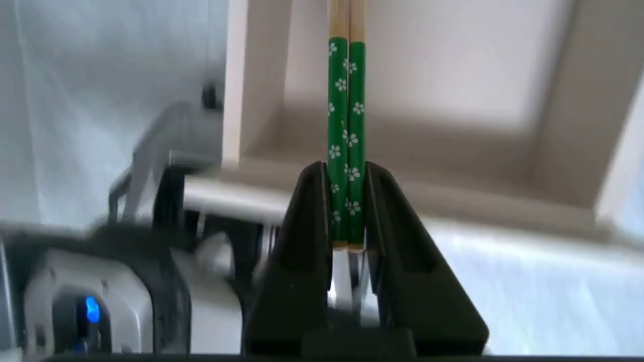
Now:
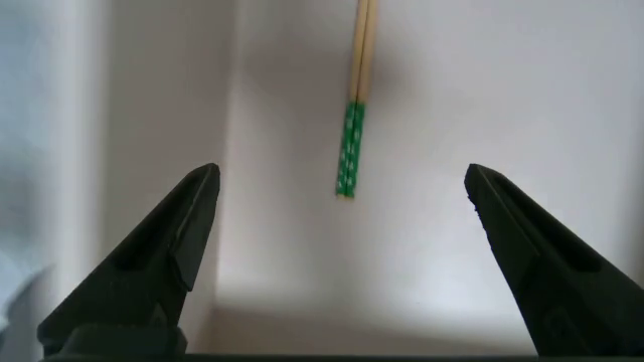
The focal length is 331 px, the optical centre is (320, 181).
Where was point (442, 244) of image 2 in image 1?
[431, 64]
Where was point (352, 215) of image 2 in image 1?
[374, 47]
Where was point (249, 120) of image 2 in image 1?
out of view
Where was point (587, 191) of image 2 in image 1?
[528, 23]
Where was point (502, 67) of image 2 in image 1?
out of view
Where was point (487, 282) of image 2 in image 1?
[459, 89]
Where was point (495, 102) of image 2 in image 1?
out of view
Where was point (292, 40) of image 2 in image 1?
out of view
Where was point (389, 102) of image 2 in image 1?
out of view
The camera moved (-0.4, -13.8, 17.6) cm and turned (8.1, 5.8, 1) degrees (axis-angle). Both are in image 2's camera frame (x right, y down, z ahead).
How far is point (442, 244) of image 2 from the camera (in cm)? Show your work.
In image 1: (431, 64)
Lens distortion: small
Corrected for the turn = (431, 64) rotated by (-8.1, -5.8, -1) degrees = (390, 115)
Disparity in y = 115 − 244 = -129 px
Pixels from centre = 115 − 181 = -66 px
Depth = (focal length × move down − pixels from centre × move ahead) / disparity = (331 × (-13.8) − (-66) × 17.6) / (-129) = (-4567.8 − (-1161.6)) / (-129) = -3406.2 / (-129) = 26.4 cm
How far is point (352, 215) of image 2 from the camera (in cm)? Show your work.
In image 1: (374, 47)
Lens distortion: small
Corrected for the turn = (374, 47) rotated by (-8.1, -5.8, -1) degrees = (337, 99)
Disparity in y = 99 − 215 = -116 px
Pixels from centre = 99 − 181 = -82 px
Depth = (focal length × move down − pixels from centre × move ahead) / disparity = (331 × (-13.8) − (-82) × 17.6) / (-116) = (-4567.8 − (-1443.2)) / (-116) = -3124.6 / (-116) = 26.9 cm
